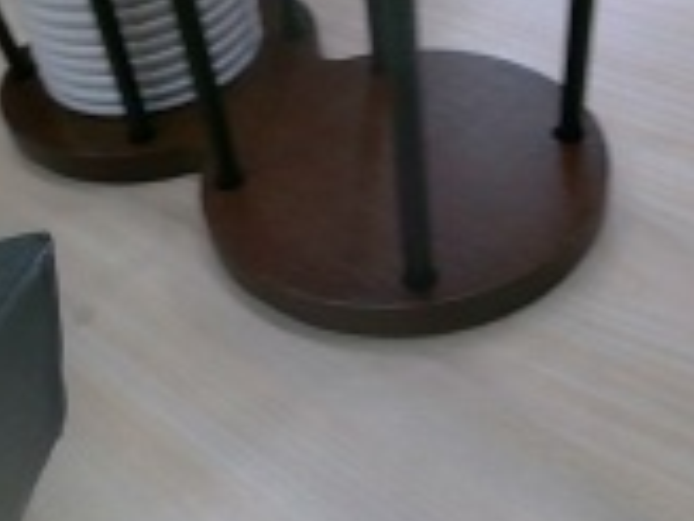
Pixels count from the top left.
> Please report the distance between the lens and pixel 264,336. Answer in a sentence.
It's roughly 220mm from the lens.
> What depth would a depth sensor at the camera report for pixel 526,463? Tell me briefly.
Around 187mm.
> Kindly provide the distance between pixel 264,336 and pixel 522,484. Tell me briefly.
approx 70mm
